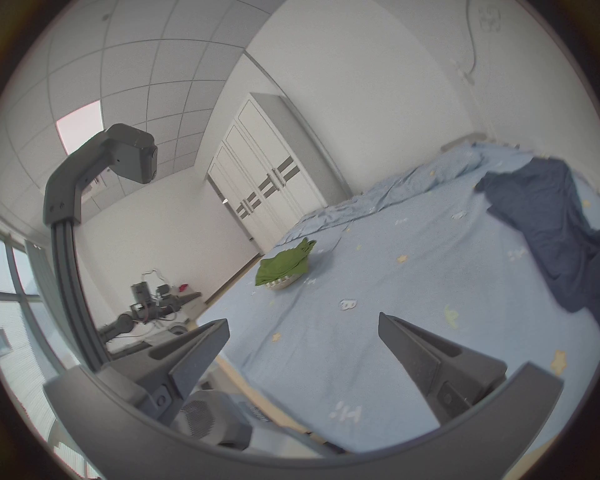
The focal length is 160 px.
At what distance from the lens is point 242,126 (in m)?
1.59

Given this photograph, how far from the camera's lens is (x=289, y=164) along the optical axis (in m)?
1.60

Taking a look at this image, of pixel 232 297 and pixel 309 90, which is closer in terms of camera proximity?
pixel 232 297

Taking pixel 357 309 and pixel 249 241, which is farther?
pixel 249 241

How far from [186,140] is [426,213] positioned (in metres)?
3.84

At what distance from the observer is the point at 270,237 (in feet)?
8.22

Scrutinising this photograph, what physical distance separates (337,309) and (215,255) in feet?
11.61

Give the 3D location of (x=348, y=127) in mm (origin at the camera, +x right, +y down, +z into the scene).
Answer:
(547, -1242, 1520)

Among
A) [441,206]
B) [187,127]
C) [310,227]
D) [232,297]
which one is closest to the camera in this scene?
[441,206]

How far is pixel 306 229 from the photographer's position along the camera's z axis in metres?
1.27

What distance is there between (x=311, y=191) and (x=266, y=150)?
2.249ft

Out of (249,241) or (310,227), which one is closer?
(310,227)

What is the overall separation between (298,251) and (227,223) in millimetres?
3565

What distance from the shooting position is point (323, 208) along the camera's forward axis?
1.58 metres

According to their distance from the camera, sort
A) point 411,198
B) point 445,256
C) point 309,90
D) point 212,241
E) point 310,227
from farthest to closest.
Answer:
1. point 212,241
2. point 309,90
3. point 310,227
4. point 411,198
5. point 445,256

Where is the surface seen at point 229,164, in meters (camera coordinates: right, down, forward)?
(-0.987, -1.074, 2.066)

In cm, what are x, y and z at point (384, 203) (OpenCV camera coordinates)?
(45.2, -19.7, 78.8)

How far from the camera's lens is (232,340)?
0.54m

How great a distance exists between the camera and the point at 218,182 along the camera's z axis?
2.45 metres

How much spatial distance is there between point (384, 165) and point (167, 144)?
3.56 m

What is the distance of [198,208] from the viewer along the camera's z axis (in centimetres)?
335.5

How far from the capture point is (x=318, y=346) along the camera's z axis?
1.086ft

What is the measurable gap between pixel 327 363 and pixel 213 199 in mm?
4165
